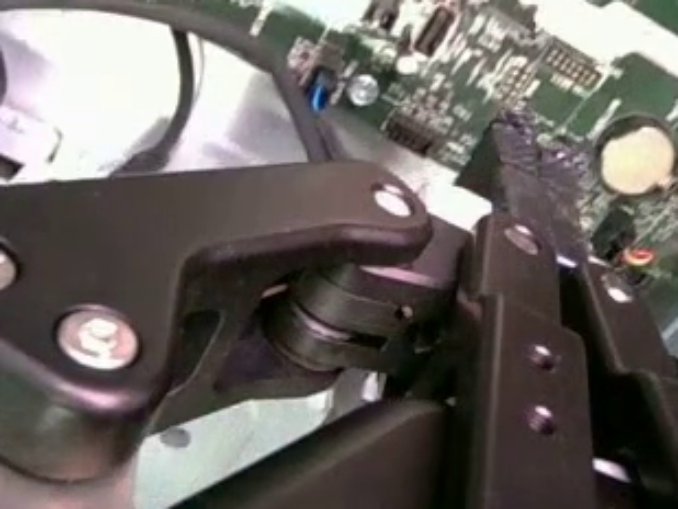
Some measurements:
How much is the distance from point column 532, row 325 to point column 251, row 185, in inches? ~1.4 inches
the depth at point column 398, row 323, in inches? ~4.4 inches
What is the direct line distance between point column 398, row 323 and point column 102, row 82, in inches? ~6.4 inches
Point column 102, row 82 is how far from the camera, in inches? ~9.8 inches
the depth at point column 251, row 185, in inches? ~4.1 inches
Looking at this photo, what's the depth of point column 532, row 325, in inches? ~3.8 inches
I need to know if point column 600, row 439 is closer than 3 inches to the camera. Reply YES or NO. NO
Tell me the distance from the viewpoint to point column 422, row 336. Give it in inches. ~4.5 inches
